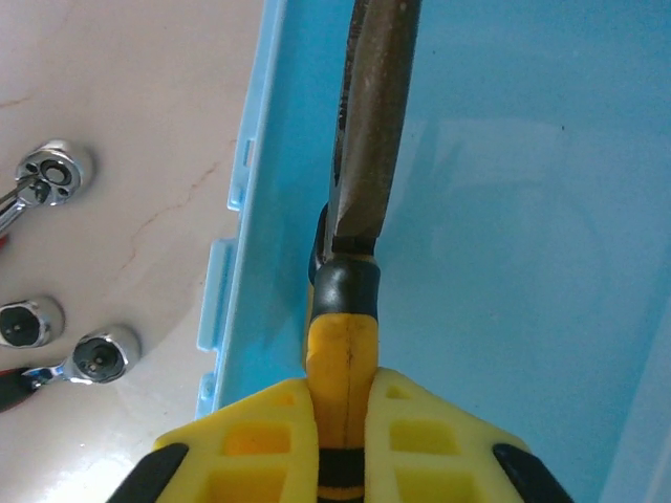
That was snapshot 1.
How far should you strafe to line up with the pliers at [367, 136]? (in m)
0.005 to the right
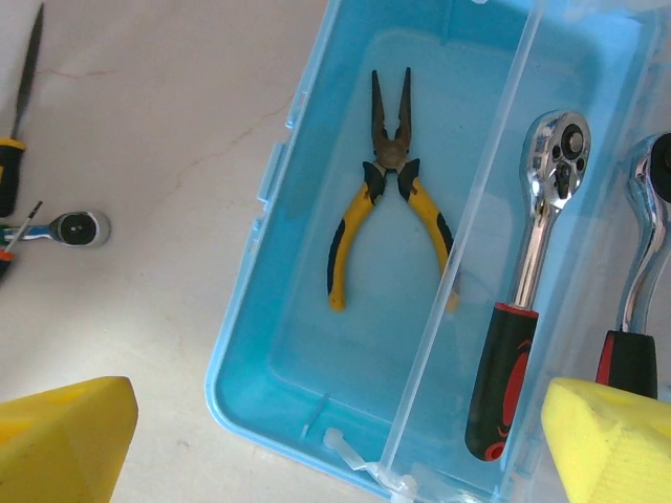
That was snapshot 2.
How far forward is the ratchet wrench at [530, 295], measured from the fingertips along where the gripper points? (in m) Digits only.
0.076
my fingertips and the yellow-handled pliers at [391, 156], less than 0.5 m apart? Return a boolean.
true
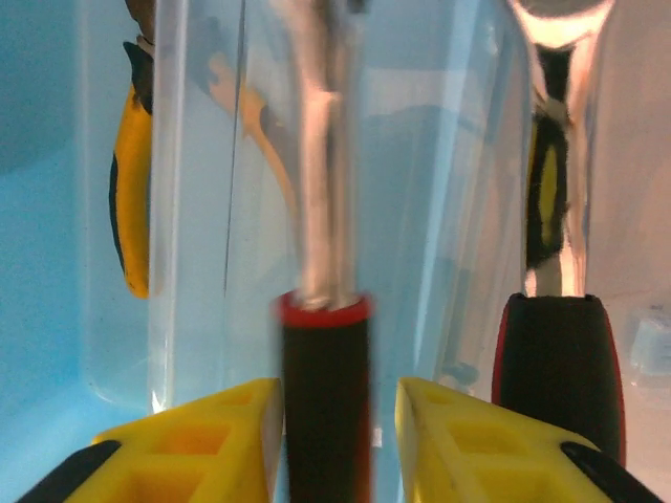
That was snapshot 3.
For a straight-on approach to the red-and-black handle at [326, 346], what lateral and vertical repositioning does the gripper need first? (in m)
0.002 to the left; 0.024 up
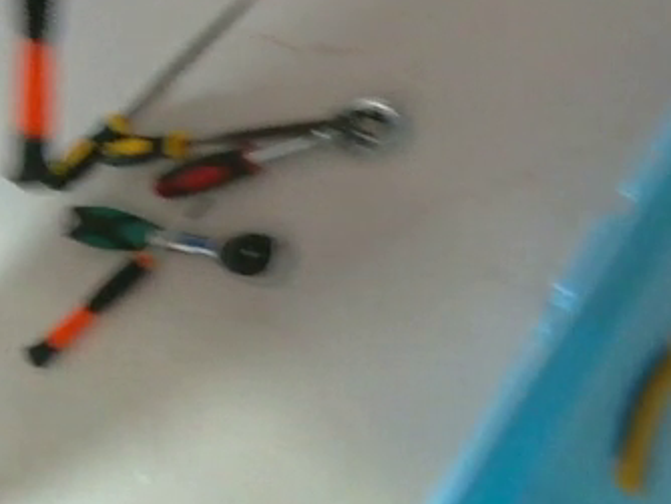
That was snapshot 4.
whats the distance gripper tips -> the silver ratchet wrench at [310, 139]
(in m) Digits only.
0.326
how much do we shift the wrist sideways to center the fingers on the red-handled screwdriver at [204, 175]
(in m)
0.045 to the left
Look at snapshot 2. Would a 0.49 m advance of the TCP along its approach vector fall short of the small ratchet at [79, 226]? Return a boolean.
false
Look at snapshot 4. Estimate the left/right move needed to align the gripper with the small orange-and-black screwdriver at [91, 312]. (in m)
0.110 to the left
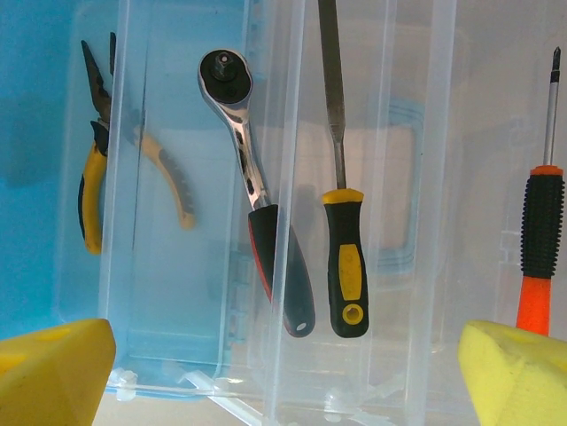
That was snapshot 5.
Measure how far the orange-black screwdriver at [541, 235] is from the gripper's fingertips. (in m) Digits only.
0.117
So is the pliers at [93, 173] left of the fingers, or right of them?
left
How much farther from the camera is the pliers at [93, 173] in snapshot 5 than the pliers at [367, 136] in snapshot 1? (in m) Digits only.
0.168
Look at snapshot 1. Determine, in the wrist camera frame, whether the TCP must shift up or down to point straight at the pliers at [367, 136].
up
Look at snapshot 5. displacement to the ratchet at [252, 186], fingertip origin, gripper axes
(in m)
0.017 to the left; 0.004 up; 0.096 forward
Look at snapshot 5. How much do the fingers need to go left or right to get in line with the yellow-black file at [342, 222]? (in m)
0.023 to the right
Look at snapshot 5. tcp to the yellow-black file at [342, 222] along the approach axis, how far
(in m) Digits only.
0.056
